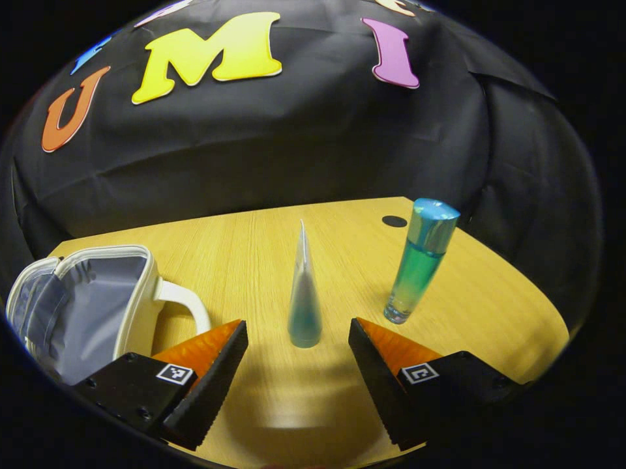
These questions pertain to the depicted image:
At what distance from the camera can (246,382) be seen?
12.9cm

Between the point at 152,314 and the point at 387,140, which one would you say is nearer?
the point at 152,314

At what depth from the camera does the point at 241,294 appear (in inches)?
9.07

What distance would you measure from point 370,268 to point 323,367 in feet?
0.537

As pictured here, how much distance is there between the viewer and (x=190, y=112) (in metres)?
0.309

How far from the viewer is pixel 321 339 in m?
0.176

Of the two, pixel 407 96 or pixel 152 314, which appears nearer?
pixel 152 314

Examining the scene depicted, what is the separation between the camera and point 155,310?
160mm

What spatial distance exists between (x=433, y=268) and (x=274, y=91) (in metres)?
0.461

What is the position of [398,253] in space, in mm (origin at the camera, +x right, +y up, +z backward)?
(133, -32, -300)

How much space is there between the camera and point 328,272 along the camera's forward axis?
0.266 m

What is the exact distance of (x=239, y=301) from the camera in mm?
221

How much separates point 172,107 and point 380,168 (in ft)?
1.723

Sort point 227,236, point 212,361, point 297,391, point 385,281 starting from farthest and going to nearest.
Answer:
point 227,236 > point 385,281 > point 297,391 > point 212,361

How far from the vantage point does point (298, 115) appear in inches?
14.84

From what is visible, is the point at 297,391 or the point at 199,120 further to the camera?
the point at 199,120

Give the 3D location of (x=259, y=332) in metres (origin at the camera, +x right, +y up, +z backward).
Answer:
(-0.053, -0.113, -0.182)

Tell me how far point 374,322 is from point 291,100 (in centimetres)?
47.3

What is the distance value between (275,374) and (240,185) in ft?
1.387

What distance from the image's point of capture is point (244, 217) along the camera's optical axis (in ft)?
1.373

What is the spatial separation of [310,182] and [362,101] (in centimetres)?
26.6

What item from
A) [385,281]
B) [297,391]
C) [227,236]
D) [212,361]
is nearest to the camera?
[212,361]

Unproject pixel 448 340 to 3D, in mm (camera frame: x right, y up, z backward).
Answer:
(146, -127, -157)
